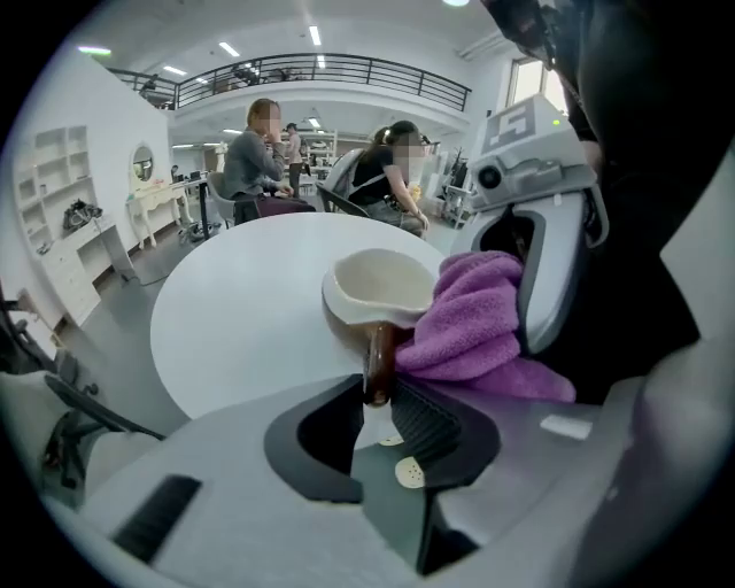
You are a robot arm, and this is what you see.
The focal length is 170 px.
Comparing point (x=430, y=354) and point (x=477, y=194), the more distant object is point (x=477, y=194).
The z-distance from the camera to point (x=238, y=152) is 66 cm.
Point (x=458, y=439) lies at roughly 4 cm from the camera.
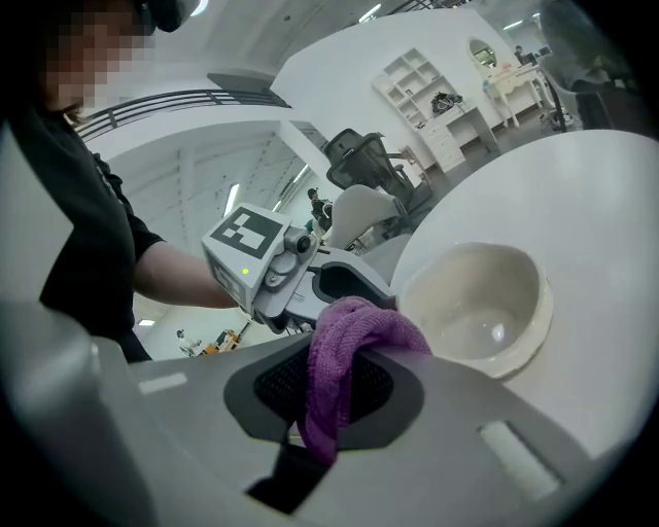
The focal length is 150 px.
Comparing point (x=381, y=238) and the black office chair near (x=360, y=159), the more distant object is point (x=381, y=238).
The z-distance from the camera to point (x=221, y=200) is 304 cm.
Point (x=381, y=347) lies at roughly 8 cm from the camera.
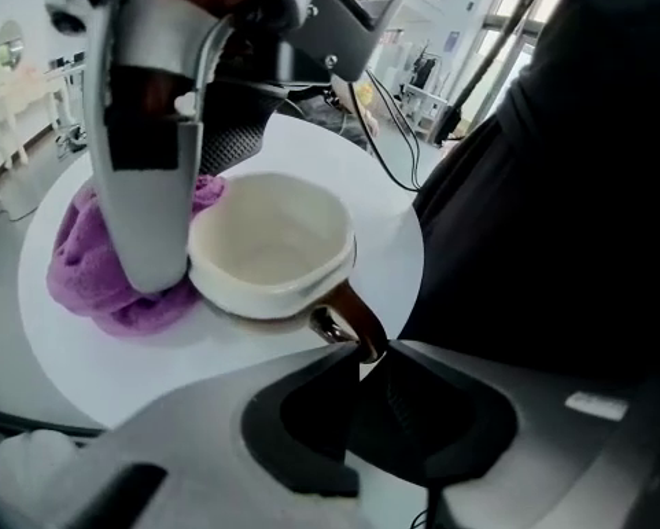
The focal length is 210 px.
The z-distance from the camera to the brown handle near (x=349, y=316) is 11 cm.
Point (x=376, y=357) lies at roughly 10 cm from the camera.
